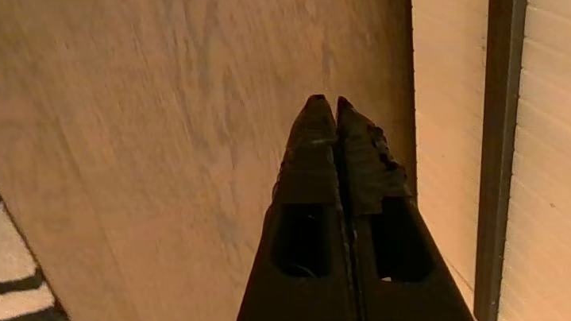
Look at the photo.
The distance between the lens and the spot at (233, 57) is 538mm.
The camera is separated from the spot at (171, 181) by 587mm.
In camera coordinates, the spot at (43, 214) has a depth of 558mm.
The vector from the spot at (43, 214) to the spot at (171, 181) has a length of 141mm.
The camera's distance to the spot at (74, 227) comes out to 576mm.
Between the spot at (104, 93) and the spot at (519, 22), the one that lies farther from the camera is the spot at (104, 93).
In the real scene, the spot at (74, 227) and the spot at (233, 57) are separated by 263mm, point to point.
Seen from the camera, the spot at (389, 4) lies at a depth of 559mm.
